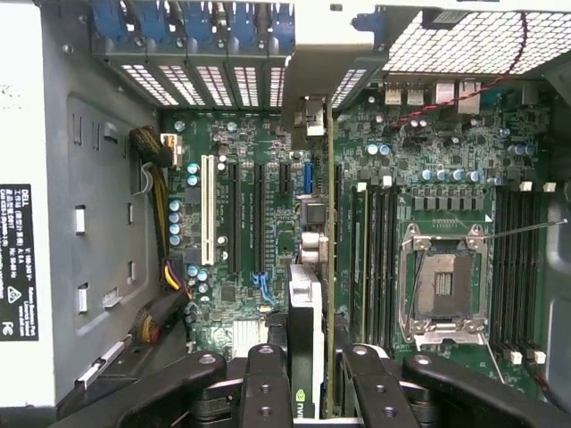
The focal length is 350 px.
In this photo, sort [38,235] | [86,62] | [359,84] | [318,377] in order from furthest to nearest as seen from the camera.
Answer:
[359,84] → [86,62] → [38,235] → [318,377]

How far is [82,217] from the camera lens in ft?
0.547

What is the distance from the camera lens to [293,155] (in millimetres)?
286

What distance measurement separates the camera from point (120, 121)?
8.32 inches

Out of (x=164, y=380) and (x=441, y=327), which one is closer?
(x=164, y=380)

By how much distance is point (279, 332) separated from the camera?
0.430ft

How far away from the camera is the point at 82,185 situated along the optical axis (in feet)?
0.552

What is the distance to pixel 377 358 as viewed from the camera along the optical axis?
10.4 centimetres

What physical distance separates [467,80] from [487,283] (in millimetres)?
169

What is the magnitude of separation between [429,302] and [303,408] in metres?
0.213

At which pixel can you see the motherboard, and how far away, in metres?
[267, 144], 0.286 metres

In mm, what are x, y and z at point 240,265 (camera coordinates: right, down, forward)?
(-36, 38, 287)

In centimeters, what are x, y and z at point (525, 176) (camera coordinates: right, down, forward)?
(20.3, -3.5, 29.2)

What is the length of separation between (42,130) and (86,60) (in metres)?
0.052

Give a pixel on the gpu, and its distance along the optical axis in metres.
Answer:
(305, 320), 0.122 metres

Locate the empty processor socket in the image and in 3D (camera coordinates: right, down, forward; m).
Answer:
(444, 280), at (0.137, 0.053, 0.298)

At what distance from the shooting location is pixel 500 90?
28.0 centimetres

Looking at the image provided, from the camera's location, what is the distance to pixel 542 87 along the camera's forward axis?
0.890ft

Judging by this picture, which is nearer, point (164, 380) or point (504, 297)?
point (164, 380)

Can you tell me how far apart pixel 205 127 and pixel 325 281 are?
198 millimetres
